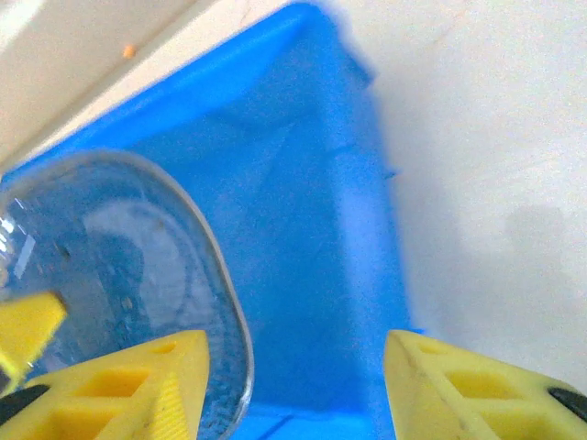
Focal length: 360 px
Q1. From this vantage point, how far off is the spot at (224, 194)?
(a) 309mm
(b) 165mm
(c) 88mm
(d) 47mm
A1. (a)

Q2. How far away does the spot at (438, 269) sit from the point where this was shot?
(a) 401mm
(b) 220mm
A2. (b)

Q3. What's the distance to the spot at (326, 344) from the camera position?
(a) 152mm
(b) 424mm
(c) 254mm
A3. (c)

